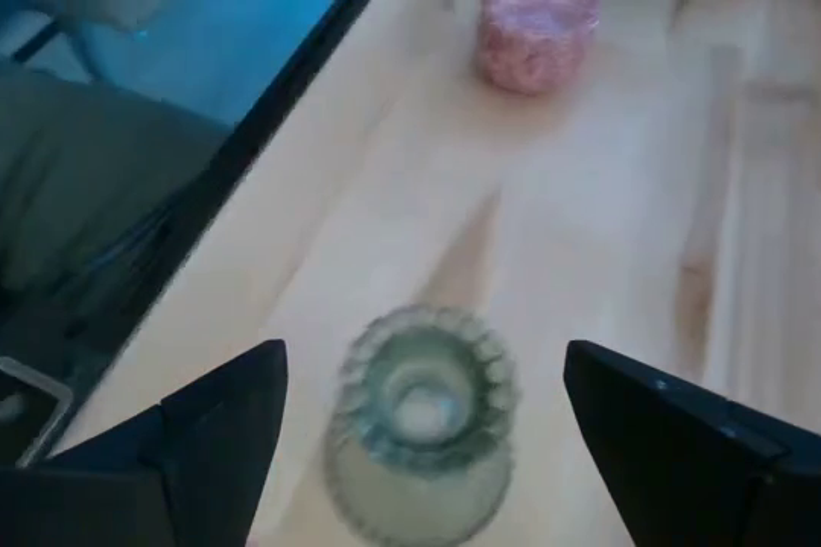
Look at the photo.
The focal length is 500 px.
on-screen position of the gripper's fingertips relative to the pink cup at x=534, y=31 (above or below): below
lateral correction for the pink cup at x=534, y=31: right
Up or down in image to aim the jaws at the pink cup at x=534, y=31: up
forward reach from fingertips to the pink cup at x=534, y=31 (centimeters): 17.3
